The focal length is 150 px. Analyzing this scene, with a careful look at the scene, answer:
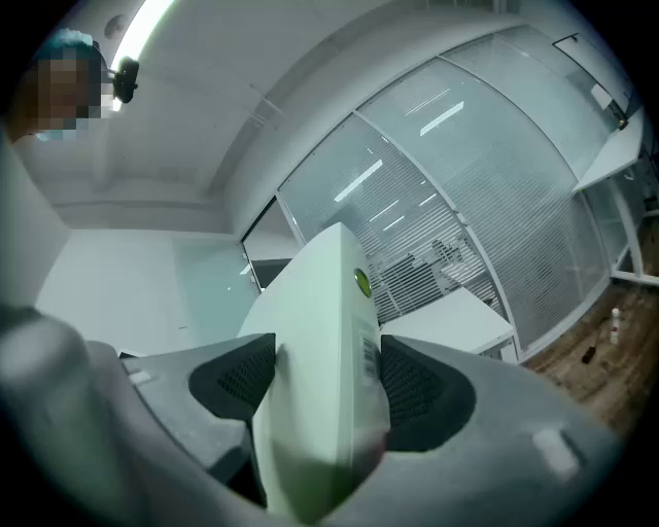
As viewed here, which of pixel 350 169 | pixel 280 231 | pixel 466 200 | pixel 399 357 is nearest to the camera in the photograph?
pixel 399 357

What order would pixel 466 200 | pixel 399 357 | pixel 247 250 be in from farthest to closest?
1. pixel 247 250
2. pixel 466 200
3. pixel 399 357

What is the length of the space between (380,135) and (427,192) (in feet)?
1.791

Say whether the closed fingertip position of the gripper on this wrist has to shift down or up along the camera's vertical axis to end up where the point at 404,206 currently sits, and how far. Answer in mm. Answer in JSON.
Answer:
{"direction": "up", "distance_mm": 399}

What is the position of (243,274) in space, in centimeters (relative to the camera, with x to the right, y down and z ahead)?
(-100.0, 15.7, 168.0)

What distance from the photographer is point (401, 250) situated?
93.9cm

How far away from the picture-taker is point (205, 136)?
1.261 meters

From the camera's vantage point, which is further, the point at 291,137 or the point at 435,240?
the point at 291,137

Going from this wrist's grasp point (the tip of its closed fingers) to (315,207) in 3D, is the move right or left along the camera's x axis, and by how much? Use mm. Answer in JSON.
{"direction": "left", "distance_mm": 105}

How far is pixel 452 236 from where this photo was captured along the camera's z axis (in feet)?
2.528

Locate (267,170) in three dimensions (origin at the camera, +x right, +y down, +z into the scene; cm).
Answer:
(-67.7, -99.0, 149.5)

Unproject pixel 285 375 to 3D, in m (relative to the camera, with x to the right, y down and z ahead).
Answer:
(-0.025, 0.066, 0.076)

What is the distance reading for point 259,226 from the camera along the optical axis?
5.576 ft

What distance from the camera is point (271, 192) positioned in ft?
4.833

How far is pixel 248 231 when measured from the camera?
5.816 feet

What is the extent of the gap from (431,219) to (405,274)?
37.8 centimetres

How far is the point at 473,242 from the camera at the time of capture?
70.3 cm

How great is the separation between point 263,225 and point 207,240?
0.687m

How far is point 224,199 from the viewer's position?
2.025m

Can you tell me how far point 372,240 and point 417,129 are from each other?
33.17 inches

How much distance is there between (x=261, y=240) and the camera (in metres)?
1.765

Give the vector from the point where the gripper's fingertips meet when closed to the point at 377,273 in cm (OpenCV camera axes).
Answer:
(33.5, 3.1, 92.4)

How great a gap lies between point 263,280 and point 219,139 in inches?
73.36

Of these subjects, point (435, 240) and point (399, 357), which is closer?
point (399, 357)

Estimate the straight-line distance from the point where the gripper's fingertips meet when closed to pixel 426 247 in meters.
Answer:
0.972

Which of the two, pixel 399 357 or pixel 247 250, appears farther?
pixel 247 250

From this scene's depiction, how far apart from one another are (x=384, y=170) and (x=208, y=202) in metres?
2.416
